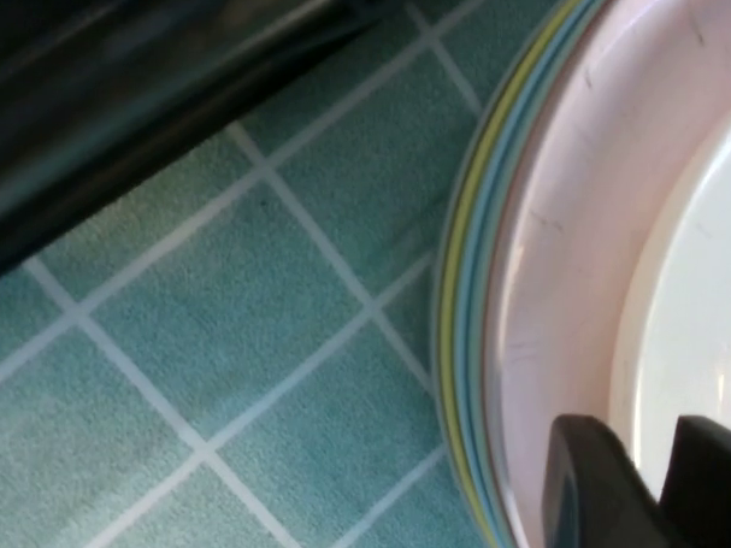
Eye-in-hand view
<question>Depth of the pink plate at pixel <577, 230> from the viewer?</question>
<answer>157 mm.</answer>
<question>Which has the larger distance to the camera, the point at <454, 264> or the point at <708, 171>?</question>
<answer>The point at <708, 171>.</answer>
<question>How far off is the point at <667, 491> from whoever took this picture?</question>
<answer>117 mm.</answer>
<question>Estimate the camera's range to the point at <619, 84>.</question>
<answer>152 mm.</answer>
<question>Find the distance between the point at <622, 119> and the camera.</question>
<answer>156 mm.</answer>
<question>depth of the point at <188, 316></question>
<answer>151 mm.</answer>
<question>Give me the direct distance from the point at <708, 171> to the pink plate at pixel <577, 230>.</question>
<answer>38 mm.</answer>
<question>Could you estimate how far the point at <357, 45> is from the camera?</question>
<answer>161 mm.</answer>
